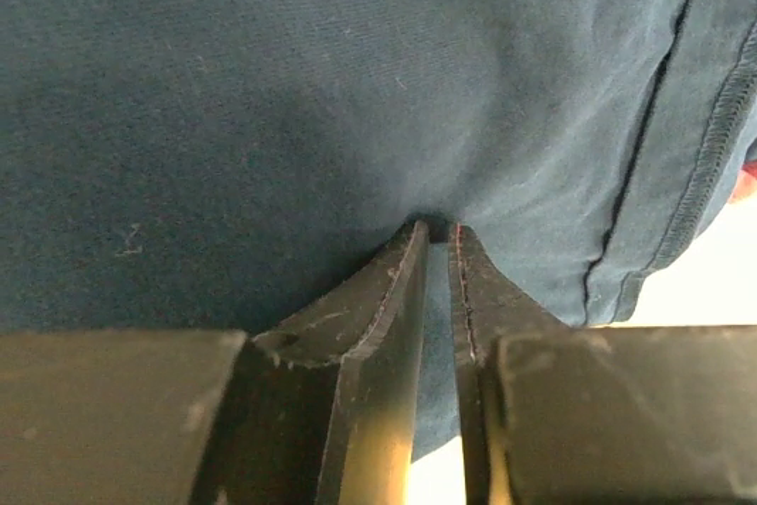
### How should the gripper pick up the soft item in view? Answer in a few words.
Pinch a fold and lift gently.

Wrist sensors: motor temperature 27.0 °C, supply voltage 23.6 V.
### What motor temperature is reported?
The motor temperature is 27.0 °C.

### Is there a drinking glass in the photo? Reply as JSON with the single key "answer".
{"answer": "no"}

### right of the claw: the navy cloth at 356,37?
No

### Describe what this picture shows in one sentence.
Two dark, worn gripper fingers are close together at a dark blue fabric with stitched seams, with a bright, pale surface behind it.

